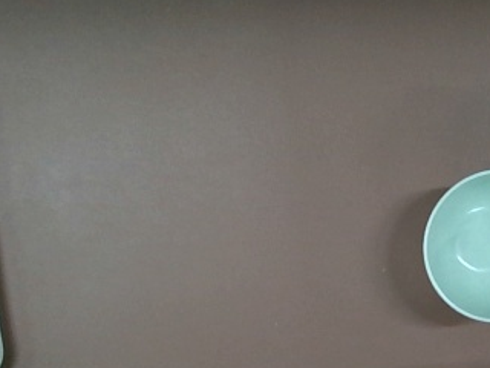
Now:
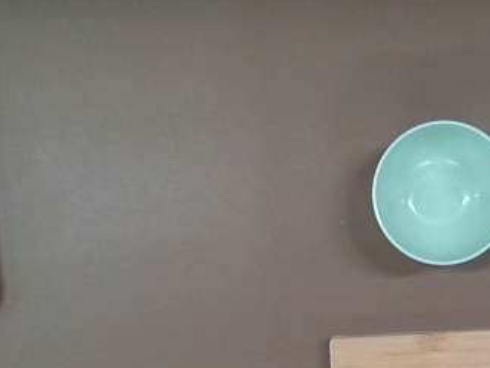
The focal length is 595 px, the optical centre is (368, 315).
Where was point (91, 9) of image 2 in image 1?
[102, 41]
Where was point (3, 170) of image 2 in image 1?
[11, 221]
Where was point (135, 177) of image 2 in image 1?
[157, 225]
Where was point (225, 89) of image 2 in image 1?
[254, 129]
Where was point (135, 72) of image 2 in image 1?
[154, 111]
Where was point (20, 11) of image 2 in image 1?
[22, 44]
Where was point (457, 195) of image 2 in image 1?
out of view
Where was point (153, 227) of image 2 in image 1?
[179, 279]
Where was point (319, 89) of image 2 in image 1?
[357, 128]
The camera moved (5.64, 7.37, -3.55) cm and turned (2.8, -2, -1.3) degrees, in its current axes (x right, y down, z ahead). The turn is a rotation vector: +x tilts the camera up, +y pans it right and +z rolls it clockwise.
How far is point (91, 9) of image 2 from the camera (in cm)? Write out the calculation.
Match in image 1: (102, 41)
Lens distortion: small
Without the rotation = (102, 41) rotated by (-2.8, 2, 1.3) degrees = (137, 74)
Shift in y = 74 - 9 = 65 px
Pixels from centre = 74 - 315 = -241 px
Depth = (focal length × move down - pixels from centre × move ahead) / shift = (595 × 7.37 - (-241) × (-3.55)) / 65 = (4385.15 - 855.55) / 65 = 3529.6 / 65 = 54.3 cm
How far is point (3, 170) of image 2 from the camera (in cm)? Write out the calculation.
Match in image 1: (11, 221)
Lens distortion: small
Without the rotation = (11, 221) rotated by (-2.8, 2, 1.3) degrees = (43, 245)
Shift in y = 245 - 170 = 75 px
Pixels from centre = 245 - 315 = -70 px
Depth = (focal length × move down - pixels from centre × move ahead) / shift = (595 × 7.37 - (-70) × (-3.55)) / 75 = (4385.15 - 248.5) / 75 = 4136.65 / 75 = 55.2 cm
